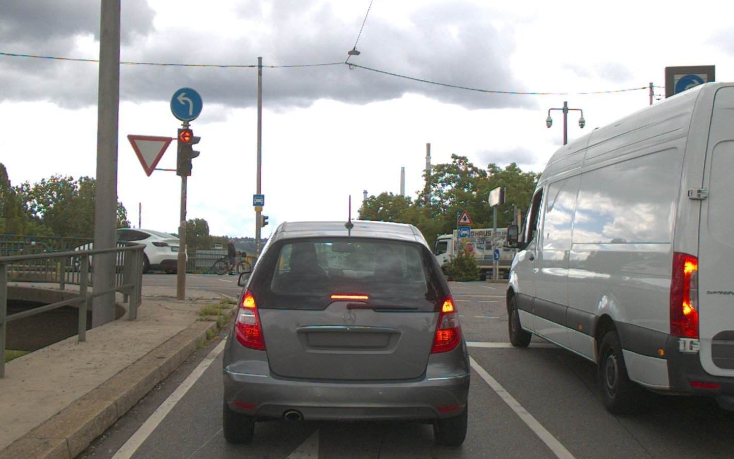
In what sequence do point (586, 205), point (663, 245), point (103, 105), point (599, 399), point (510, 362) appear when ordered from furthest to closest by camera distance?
point (103, 105), point (510, 362), point (586, 205), point (599, 399), point (663, 245)

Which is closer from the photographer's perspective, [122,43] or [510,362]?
[510,362]

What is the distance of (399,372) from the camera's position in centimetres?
546

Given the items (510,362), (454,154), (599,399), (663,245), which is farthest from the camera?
(454,154)

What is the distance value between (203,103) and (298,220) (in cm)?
1021

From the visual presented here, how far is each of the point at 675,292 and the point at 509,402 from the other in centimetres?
204

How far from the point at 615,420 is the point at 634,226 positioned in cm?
155

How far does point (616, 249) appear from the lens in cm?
736

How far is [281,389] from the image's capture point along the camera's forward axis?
5.39 metres

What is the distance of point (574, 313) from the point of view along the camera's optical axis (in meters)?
8.65

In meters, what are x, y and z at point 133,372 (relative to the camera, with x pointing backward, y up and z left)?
(-7.42, -1.24, 2.11)

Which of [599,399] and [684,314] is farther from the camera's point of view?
[599,399]

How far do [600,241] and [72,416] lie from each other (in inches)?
194

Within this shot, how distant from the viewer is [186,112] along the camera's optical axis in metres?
15.7

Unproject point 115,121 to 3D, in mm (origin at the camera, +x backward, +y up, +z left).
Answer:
(-11915, 1501, 3653)

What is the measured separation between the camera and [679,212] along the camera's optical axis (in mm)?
6097

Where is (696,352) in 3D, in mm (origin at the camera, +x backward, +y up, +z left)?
(-5731, -814, -2292)

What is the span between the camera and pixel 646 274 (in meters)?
6.61

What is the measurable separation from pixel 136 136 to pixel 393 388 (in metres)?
11.3

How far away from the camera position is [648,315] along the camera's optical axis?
21.3ft

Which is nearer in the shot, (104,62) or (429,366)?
(429,366)

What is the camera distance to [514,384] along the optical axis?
8.45m

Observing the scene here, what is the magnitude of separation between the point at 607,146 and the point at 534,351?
360 cm
